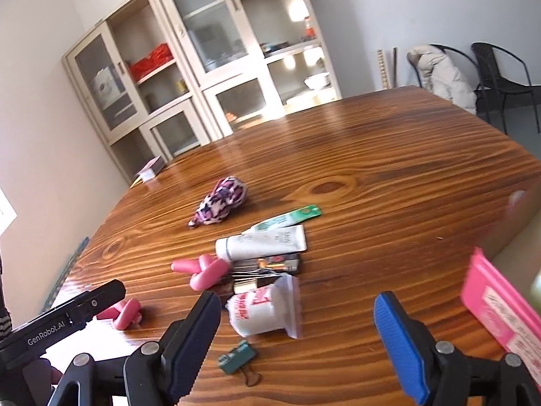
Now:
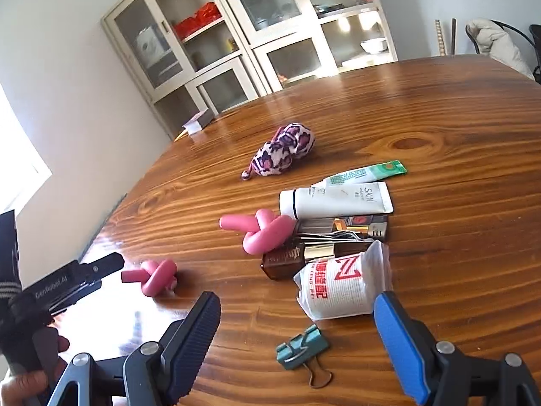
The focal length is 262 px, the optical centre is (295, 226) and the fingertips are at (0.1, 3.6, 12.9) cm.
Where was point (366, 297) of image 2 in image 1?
[275, 316]
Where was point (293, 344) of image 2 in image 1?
[230, 355]
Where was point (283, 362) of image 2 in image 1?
[224, 369]
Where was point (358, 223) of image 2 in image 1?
[276, 261]
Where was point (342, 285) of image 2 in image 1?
[256, 308]
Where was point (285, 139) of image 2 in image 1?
[222, 192]
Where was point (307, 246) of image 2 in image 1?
[236, 282]
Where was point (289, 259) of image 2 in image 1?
[224, 292]
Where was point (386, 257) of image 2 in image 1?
[295, 286]
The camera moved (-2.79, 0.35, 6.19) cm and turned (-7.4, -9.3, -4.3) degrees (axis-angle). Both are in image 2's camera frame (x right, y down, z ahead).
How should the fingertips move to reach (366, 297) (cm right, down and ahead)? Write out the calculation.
In image 1: (275, 316)
Lens distortion: too large to triangulate
Estimated depth ≈ 14.3 cm
Right of the camera ≈ 4.1 cm
Down from the camera ≈ 4.1 cm
From the fingertips = (right, down, depth) − fingertips = (4.1, 4.1, 14.3) − (0.1, 3.6, 12.9) = (4.0, 0.5, 1.4) cm
If I closed now, would that point be between the fingertips? maybe
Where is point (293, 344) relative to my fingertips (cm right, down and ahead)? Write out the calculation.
In image 1: (230, 355)
Lens distortion: too large to triangulate
Estimated depth ≈ 15.9 cm
Right of the camera ≈ -0.1 cm
Down from the camera ≈ 7.7 cm
From the fingertips = (right, down, depth) − fingertips = (-0.1, 7.7, 15.9) − (0.1, 3.6, 12.9) = (-0.2, 4.1, 3.0) cm
If I closed now, would that point be between the fingertips? no
